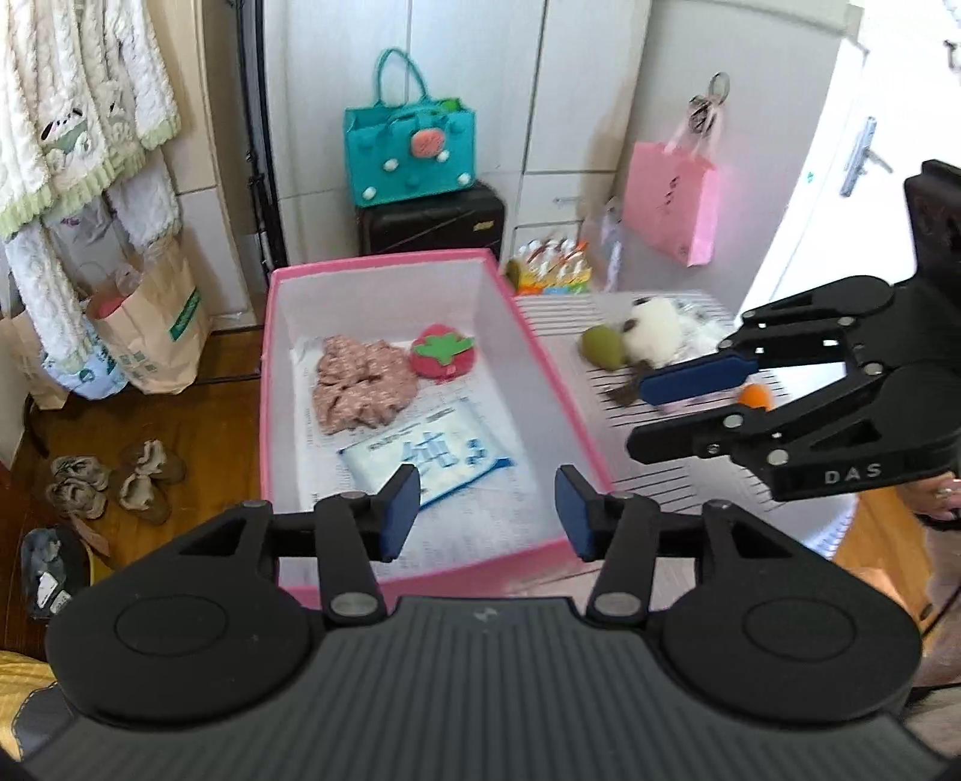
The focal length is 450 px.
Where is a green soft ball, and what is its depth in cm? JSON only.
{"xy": [604, 347], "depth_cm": 47.2}
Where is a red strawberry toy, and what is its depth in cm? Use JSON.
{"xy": [443, 359], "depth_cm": 42.4}
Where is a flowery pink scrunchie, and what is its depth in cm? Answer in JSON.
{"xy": [361, 388], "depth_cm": 37.9}
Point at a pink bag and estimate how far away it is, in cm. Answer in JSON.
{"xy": [673, 205], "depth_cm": 103.6}
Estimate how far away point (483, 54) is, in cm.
93.3
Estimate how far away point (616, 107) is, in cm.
116.4
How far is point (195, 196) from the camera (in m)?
0.998
